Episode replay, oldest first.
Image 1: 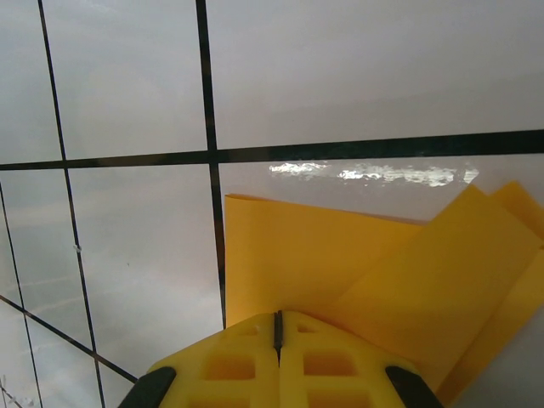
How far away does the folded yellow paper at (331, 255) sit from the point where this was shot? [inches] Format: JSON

{"answer_in": 3.2}

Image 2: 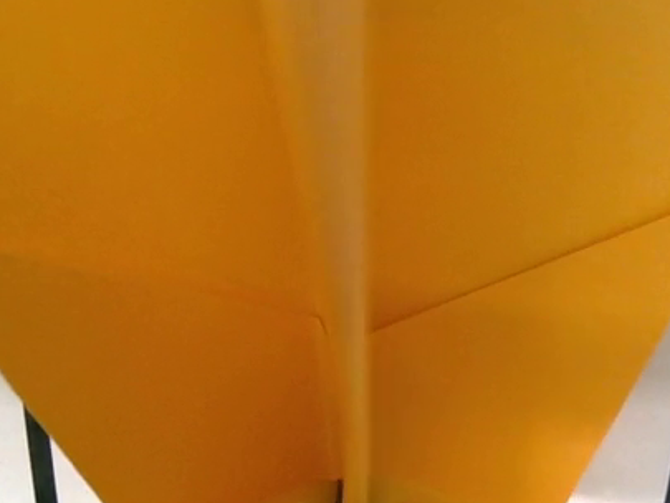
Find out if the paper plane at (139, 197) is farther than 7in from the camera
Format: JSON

{"answer": false}

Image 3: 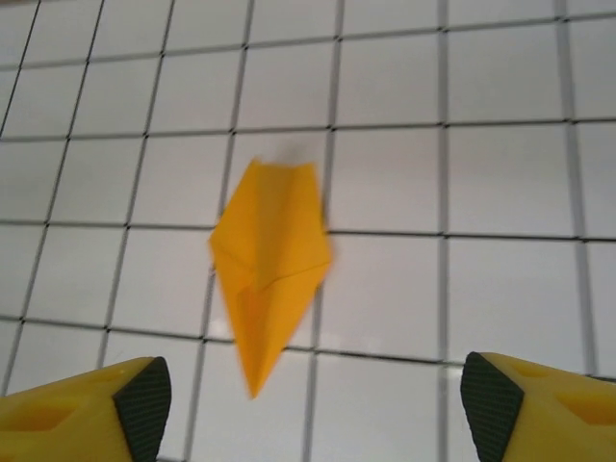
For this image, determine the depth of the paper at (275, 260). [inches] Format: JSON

{"answer_in": 13.1}

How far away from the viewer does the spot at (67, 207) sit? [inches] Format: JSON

{"answer_in": 15.7}

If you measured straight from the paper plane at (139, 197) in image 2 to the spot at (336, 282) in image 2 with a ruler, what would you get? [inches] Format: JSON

{"answer_in": 1.2}

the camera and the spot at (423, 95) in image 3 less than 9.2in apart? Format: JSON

{"answer": false}

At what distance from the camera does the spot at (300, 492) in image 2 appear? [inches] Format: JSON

{"answer_in": 3.3}

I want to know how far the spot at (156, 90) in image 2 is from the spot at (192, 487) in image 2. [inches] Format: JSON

{"answer_in": 2.3}

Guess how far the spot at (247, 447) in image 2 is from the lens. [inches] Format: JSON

{"answer_in": 3.9}

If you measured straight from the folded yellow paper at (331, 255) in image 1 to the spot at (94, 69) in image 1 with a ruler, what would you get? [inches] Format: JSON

{"answer_in": 4.6}

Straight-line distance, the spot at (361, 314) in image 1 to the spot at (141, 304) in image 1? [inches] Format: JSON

{"answer_in": 3.8}

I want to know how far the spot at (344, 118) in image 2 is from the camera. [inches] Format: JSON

{"answer_in": 3.4}

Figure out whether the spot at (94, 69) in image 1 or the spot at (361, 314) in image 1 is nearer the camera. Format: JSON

{"answer": "spot at (361, 314) in image 1"}

